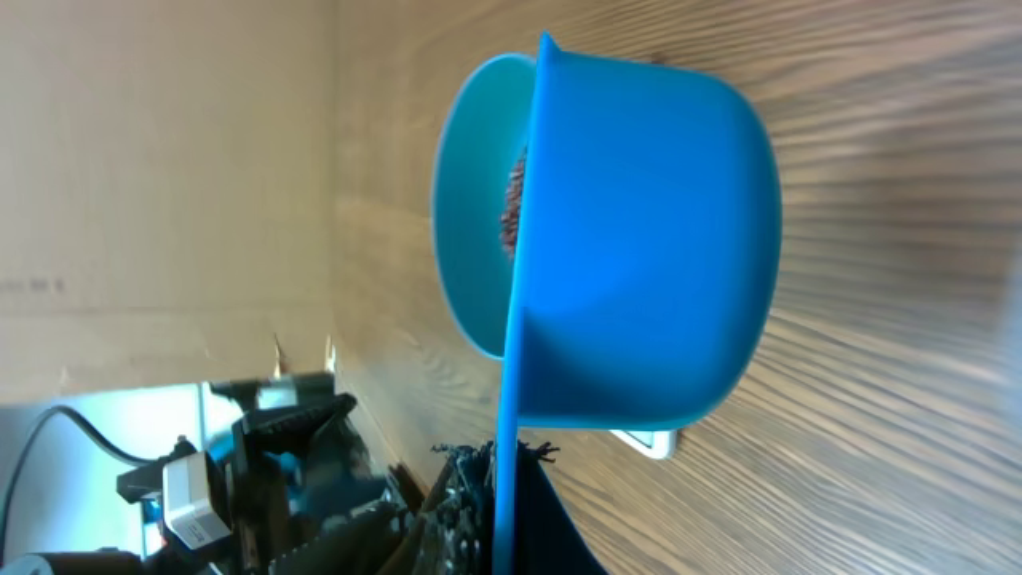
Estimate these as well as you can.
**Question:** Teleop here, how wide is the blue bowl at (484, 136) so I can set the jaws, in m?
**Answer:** 0.051 meters

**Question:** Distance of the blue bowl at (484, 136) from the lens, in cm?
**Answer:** 34.4 centimeters

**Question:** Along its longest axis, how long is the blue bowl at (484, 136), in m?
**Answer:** 0.161 meters

